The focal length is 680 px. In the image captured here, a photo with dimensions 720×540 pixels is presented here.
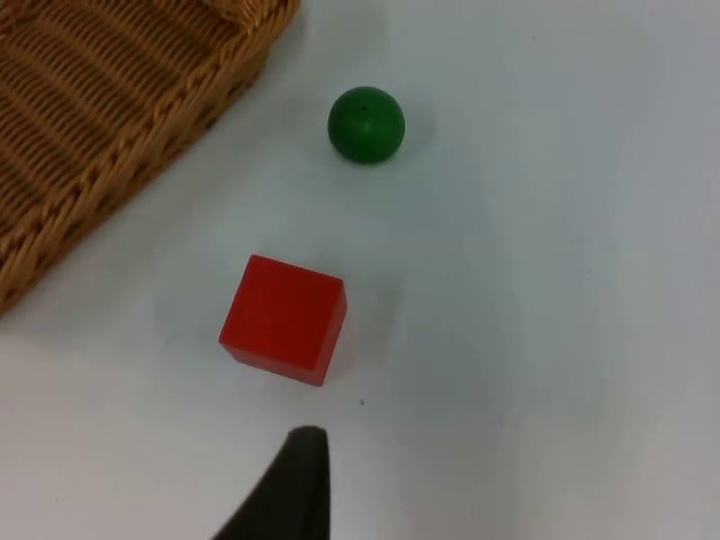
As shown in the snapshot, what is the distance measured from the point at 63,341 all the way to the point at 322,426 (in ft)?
0.500

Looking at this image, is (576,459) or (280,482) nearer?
(280,482)

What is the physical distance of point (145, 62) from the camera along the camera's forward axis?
42.3 cm

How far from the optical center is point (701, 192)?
40.8cm

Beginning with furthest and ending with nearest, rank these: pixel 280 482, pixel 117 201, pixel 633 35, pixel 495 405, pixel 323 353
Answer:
1. pixel 633 35
2. pixel 117 201
3. pixel 495 405
4. pixel 323 353
5. pixel 280 482

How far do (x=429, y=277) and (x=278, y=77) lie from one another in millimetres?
164

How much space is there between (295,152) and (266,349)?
0.145 metres

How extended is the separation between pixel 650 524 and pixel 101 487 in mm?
281

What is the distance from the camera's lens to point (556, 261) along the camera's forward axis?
1.297 feet

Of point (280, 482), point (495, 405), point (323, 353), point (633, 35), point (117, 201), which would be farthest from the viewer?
point (633, 35)

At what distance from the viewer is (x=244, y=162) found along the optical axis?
0.419 metres

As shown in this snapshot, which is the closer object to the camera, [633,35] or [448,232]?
[448,232]

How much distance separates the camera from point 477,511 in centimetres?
35.2

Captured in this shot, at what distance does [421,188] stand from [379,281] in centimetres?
6.5

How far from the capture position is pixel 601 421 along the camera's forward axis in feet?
1.200

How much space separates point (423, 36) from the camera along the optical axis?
1.467 ft

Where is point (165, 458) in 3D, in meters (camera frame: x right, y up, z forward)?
(-0.101, -0.089, 0.363)

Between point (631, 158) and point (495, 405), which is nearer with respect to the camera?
point (495, 405)

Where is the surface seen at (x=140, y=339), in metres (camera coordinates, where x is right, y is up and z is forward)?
(-0.122, -0.028, 0.384)

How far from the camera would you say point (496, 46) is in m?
0.444

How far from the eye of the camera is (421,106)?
0.430 m

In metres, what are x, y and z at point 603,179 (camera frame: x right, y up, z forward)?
(0.146, 0.066, 0.412)

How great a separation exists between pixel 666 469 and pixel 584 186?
0.543 ft
